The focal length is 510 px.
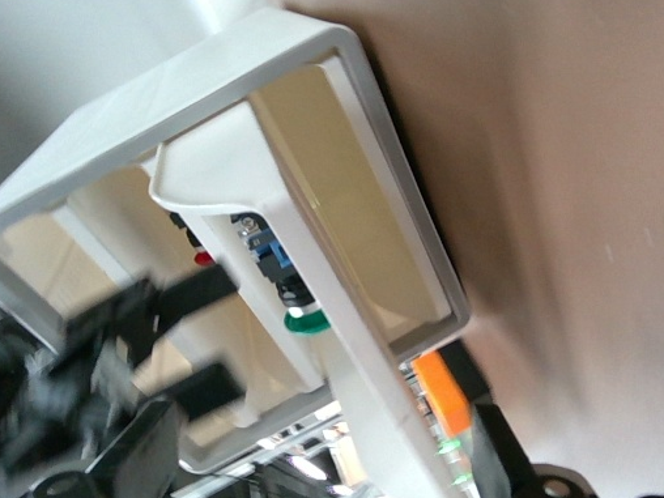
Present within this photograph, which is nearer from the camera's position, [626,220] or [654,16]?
[654,16]

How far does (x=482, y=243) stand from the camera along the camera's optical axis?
1.002 feet

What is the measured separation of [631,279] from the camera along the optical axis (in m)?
0.158

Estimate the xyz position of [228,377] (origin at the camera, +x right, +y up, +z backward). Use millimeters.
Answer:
(-67, -83, -334)

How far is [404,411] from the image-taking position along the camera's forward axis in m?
0.251

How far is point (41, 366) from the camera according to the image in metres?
0.324

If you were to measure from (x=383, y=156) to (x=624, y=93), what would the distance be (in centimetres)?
24.7

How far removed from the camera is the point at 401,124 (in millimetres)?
355

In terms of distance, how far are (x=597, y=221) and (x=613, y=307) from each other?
3.9 centimetres

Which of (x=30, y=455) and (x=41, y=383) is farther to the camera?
(x=41, y=383)

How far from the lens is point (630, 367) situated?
189mm

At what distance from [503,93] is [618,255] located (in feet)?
0.229

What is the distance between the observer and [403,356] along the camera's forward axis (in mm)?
458

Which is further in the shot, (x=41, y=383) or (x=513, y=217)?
(x=41, y=383)

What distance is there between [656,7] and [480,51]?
0.089 meters

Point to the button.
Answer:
[306,322]

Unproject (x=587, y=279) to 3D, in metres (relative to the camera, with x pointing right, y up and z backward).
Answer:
(0.097, -0.011, -0.188)

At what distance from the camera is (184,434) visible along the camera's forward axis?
47.7 centimetres
